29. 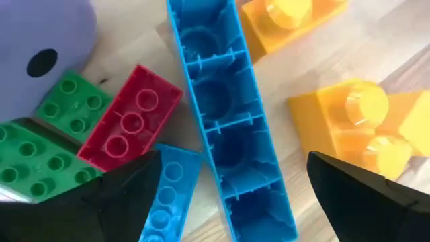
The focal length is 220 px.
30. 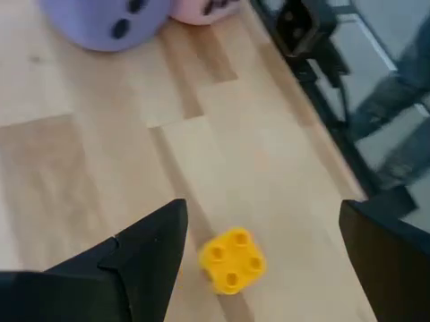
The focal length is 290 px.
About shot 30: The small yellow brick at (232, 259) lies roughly 6.6 centimeters from the fingertips.
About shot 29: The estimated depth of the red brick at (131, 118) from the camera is 13.1 centimeters.
